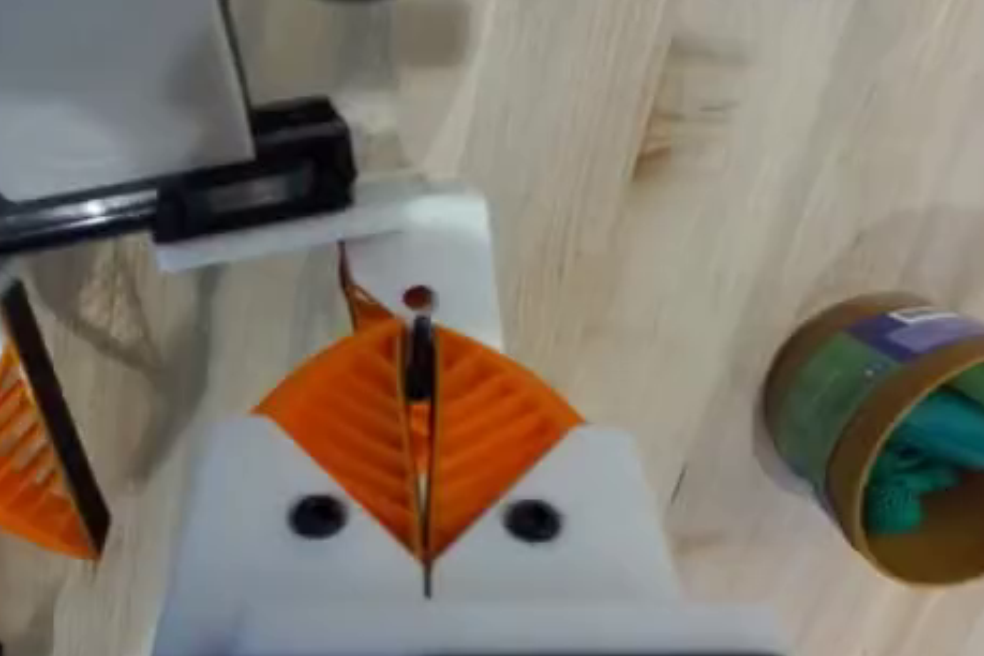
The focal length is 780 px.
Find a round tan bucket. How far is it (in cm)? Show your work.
Pixel: (826, 406)
Edges: (875, 567), (969, 318)
Span in the image = sqrt((969 - 875)^2 + (567 - 318)^2) = 266 px
Actual span ≈ 13.7 cm
Distance = focal length * actual span / span in the image = 780 * 13.7 / 266 = 40.2 cm
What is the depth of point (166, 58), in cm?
13.2
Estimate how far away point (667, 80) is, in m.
0.394
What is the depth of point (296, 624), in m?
0.099
